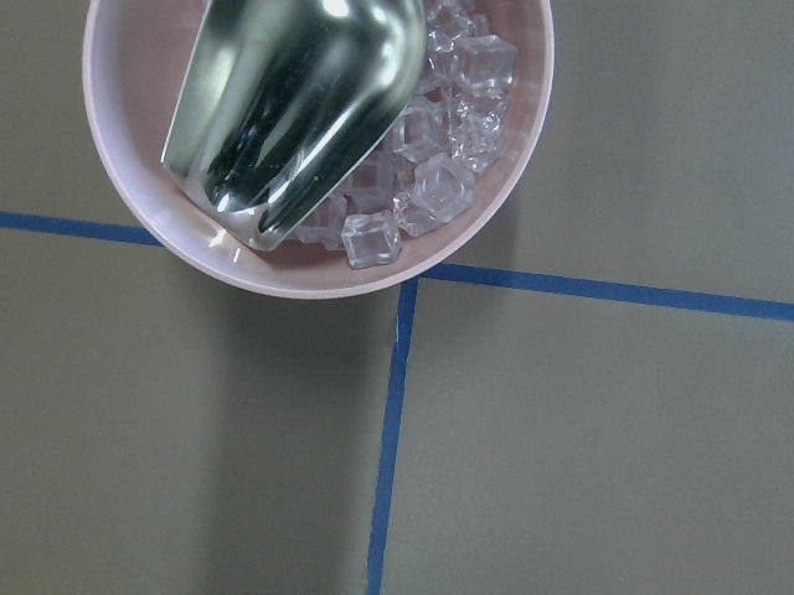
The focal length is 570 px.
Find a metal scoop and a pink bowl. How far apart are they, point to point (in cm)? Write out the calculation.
Metal scoop: pixel (295, 86), depth: about 25.4 cm
Pink bowl: pixel (139, 40), depth: about 27.2 cm
Offset across the image: about 8.2 cm
Depth offset = 27.2 - 25.4 = 1.8 cm
Straight-line distance = sqrt(offset across the image^2 + depth offset^2) = sqrt(8.2^2 + 1.8^2) = 8.4 cm
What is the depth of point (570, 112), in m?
0.326
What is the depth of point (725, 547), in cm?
32.7
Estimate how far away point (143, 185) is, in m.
0.261
